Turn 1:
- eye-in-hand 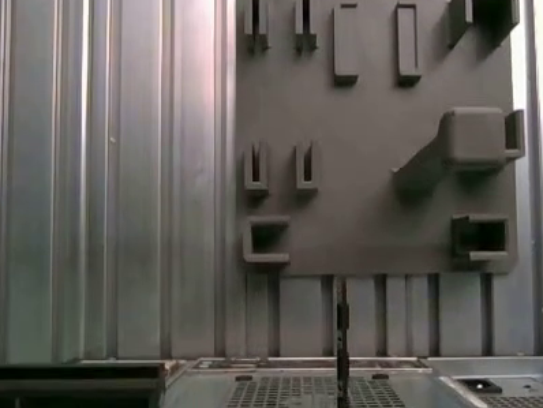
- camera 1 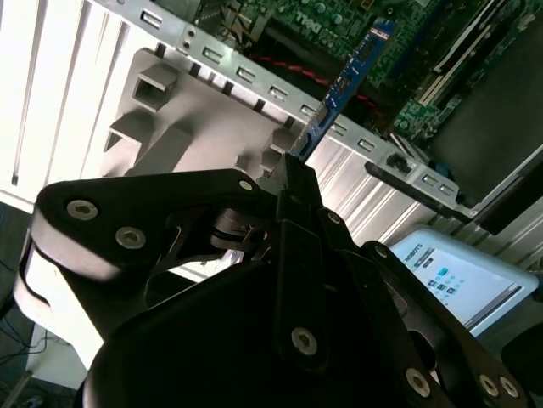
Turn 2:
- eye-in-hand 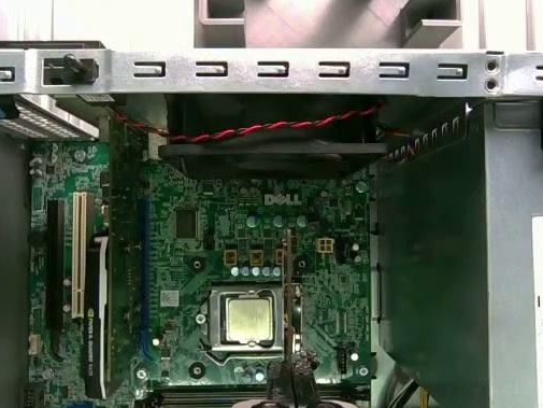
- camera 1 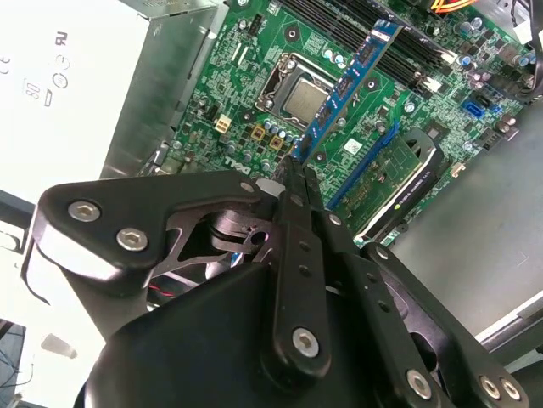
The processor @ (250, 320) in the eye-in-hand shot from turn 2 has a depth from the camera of 29.7 centimetres.
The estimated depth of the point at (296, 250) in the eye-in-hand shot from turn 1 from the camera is 39.4 centimetres.
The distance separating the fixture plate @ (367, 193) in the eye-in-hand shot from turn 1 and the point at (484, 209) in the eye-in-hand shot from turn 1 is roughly 8.8 centimetres.
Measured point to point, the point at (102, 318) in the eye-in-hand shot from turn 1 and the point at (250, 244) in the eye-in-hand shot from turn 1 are 12.9 centimetres apart.
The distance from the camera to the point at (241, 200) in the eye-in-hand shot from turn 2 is 30.7 centimetres.
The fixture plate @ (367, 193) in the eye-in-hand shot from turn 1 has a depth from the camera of 39.6 centimetres.
